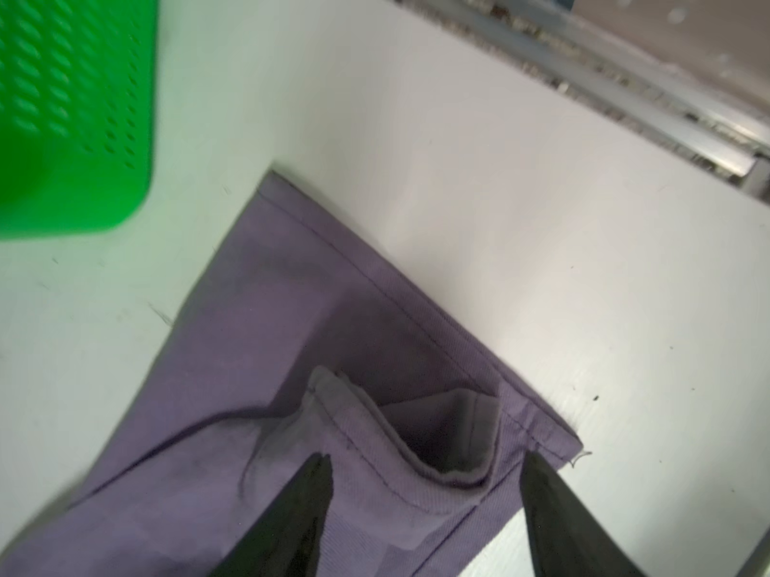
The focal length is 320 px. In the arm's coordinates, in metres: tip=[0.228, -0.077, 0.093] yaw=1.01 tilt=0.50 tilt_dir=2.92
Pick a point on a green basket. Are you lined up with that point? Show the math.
Green basket: at (60, 58)
Going straight down, the gripper lands at: (454, 387)
Error right in the picture ≈ -0.169 m
Error up in the picture ≈ 0.144 m
Picture right, in the arm's axes = (cos(yaw), sin(yaw)) = (cos(1.01), sin(1.01)) = (0.532, 0.847)
Picture up, in the arm's axes = (-sin(yaw), cos(yaw)) = (-0.847, 0.532)
Move = error right * picture right + error up * picture up = -0.169 * (0.532, 0.847) + 0.144 * (-0.847, 0.532) = (-0.212, -0.067) m
New position = tip + move = (0.228, -0.077) + (-0.212, -0.067) = (0.016, -0.144) m
Distance to move = sqrt((-0.212)^2 + (-0.067)^2) = 0.222 m
Lined up (within 0.02 m)? 0.222 >= 0.02, so no
